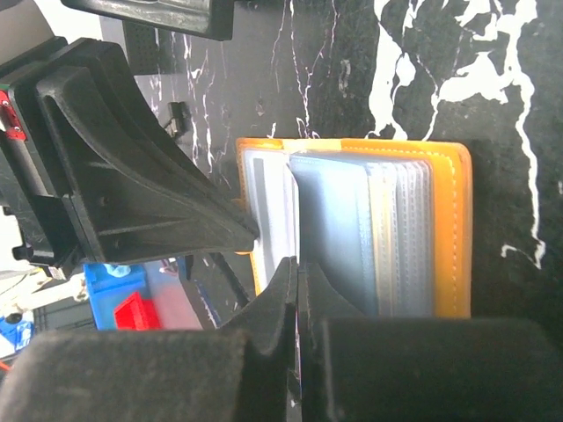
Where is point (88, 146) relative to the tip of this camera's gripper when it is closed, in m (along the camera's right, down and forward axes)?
(-0.091, -0.048, 0.021)

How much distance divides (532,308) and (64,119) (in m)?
0.175

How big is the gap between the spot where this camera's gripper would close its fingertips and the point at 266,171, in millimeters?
58

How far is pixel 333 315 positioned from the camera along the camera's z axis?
0.085 meters

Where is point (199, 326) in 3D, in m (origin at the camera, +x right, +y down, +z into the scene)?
(-0.096, 0.137, 0.455)

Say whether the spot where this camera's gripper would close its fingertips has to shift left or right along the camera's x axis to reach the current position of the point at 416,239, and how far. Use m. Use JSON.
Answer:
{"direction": "right", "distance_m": 0.031}

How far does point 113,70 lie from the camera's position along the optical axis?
0.177 metres

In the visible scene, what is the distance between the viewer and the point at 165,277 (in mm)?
599

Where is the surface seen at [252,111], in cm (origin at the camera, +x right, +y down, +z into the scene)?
(-1.5, -5.4, 20.7)

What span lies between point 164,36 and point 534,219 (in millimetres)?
324

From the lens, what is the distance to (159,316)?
78.6cm

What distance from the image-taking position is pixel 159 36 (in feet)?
1.121

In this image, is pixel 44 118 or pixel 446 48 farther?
pixel 44 118

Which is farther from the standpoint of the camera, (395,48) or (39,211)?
(39,211)

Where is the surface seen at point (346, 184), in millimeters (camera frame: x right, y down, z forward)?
(20, -8, 117)

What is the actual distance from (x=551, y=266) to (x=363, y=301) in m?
0.054

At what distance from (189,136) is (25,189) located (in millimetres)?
166

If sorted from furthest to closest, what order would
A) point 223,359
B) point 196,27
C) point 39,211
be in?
point 39,211
point 196,27
point 223,359

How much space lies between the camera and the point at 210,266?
14.55 inches

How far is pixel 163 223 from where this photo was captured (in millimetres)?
201

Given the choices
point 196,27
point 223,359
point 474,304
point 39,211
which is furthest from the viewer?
point 39,211

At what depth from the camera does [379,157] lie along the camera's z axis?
115mm

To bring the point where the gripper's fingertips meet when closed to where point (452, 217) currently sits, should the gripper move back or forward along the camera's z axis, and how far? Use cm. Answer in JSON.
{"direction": "back", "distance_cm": 4.8}

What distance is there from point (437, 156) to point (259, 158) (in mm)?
106

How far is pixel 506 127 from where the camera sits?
0.087 meters

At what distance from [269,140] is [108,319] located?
81.7cm

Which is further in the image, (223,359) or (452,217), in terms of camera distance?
(452,217)
